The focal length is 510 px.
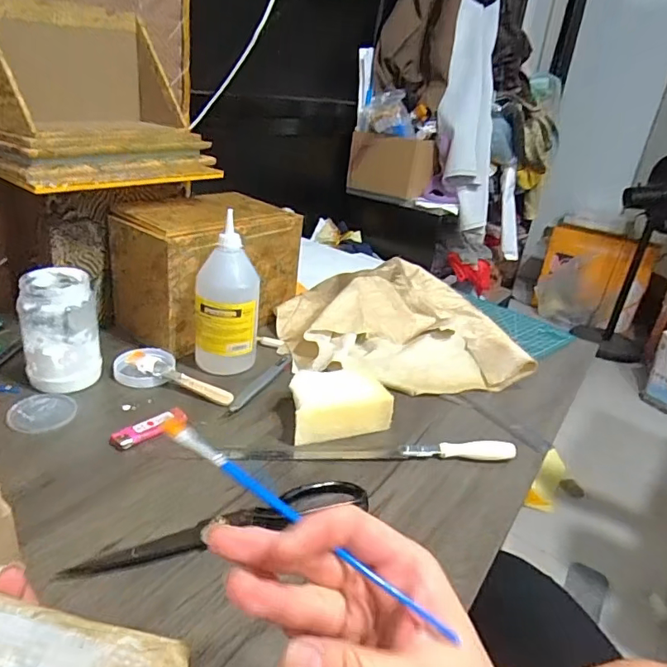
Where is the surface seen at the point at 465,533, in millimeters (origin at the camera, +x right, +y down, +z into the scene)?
(114, 173, 452)

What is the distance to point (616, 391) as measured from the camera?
7.126 feet

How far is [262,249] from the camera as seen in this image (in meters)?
0.71

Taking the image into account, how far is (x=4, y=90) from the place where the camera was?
0.54 metres

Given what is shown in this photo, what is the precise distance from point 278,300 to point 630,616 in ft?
3.77

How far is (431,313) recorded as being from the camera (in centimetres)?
79.9

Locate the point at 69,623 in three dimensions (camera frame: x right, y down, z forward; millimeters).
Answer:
(-102, 112, 193)

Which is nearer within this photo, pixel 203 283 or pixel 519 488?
pixel 519 488

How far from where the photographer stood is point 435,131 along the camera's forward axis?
4.462 feet

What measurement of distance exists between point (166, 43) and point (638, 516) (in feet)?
5.66

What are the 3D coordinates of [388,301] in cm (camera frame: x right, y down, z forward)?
(8.4, -5.0, 78.3)

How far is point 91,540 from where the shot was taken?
1.292 ft

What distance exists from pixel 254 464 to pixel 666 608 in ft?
4.18

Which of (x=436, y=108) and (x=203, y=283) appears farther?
(x=436, y=108)

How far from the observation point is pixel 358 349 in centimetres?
70.9

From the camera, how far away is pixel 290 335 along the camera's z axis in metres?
0.74

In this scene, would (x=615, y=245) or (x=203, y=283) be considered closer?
(x=203, y=283)

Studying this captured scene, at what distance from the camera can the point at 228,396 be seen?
0.58m

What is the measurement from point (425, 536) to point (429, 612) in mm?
229

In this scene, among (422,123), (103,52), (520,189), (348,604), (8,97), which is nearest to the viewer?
(348,604)

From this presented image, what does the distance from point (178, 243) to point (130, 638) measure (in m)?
0.46

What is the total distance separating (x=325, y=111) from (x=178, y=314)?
2.683 feet

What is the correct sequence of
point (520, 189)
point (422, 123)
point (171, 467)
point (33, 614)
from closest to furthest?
point (33, 614) → point (171, 467) → point (422, 123) → point (520, 189)
